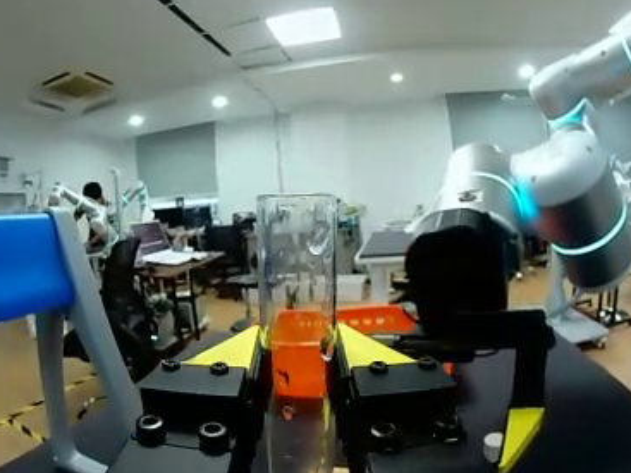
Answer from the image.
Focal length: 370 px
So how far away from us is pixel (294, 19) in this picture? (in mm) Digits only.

2669

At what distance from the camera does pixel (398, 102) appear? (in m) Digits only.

4.999

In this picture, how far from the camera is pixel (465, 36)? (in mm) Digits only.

3169

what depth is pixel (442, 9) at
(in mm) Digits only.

2634

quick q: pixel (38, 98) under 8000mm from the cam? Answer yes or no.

yes

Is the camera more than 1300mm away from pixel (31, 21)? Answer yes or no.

yes

